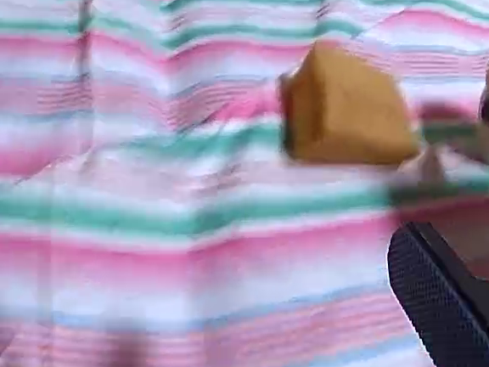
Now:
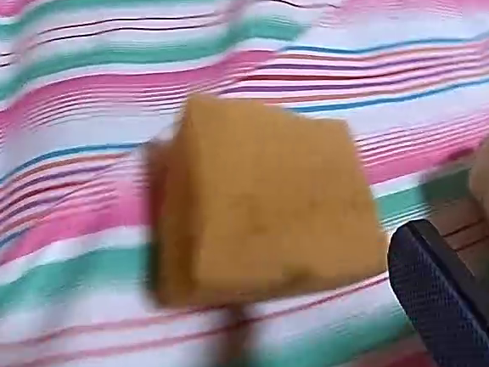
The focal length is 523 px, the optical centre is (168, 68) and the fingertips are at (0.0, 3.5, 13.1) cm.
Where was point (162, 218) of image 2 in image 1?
[294, 113]
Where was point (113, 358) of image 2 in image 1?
[269, 184]
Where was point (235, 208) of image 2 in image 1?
[345, 96]
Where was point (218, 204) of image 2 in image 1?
[336, 92]
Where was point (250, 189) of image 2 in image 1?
[350, 90]
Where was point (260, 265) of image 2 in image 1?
[356, 128]
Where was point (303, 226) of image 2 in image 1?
[376, 115]
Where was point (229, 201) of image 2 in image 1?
[342, 92]
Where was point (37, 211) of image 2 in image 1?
[215, 104]
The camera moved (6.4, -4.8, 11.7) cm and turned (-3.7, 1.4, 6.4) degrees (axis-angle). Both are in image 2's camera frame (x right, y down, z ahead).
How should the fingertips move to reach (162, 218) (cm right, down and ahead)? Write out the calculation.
Same point in image 1: (294, 113)
Lens distortion: small
With the camera's turn undone = (294, 113) rotated by (3.7, -1.4, -6.4) degrees = (283, 66)
Parallax in y = 66 − 218 = -152 px
Pixels from centre = 66 − 68 = -2 px
Depth = (focal length × move down − pixels from centre × move ahead) ÷ parallax = (523 × (-4.8) − (-2) × 11.7) ÷ (-152) = (-2510.4 − (-23.4)) ÷ (-152) = -2487 ÷ (-152) = 16.4 cm
Right of the camera ≈ -0.2 cm
Down from the camera ≈ 4.9 cm
From the fingertips = (right, down, depth) − fingertips = (-0.2, 4.9, 16.4) − (0.0, 3.5, 13.1) = (-0.2, 1.4, 3.3) cm
Between the fingers? no
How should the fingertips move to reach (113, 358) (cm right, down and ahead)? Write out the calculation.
Same point in image 1: (269, 184)
Lens distortion: too large to triangulate
Depth ≈ 13.4 cm
Right of the camera ≈ -1.6 cm
Down from the camera ≈ 8.4 cm
From the fingertips = (right, down, depth) − fingertips = (-1.6, 8.4, 13.4) − (0.0, 3.5, 13.1) = (-1.6, 4.9, 0.3) cm
Between the fingers? no
